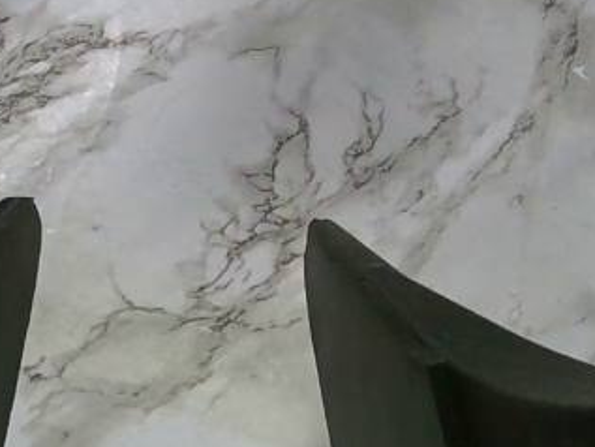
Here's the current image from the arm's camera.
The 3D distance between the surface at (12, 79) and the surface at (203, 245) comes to 9.4 centimetres.
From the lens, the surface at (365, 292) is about 10.2 centimetres away.
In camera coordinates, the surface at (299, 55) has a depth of 26.3 centimetres.
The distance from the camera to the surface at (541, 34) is 27.1 centimetres.
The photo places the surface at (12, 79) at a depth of 25.3 centimetres.
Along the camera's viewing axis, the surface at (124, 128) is 26.2 centimetres out.
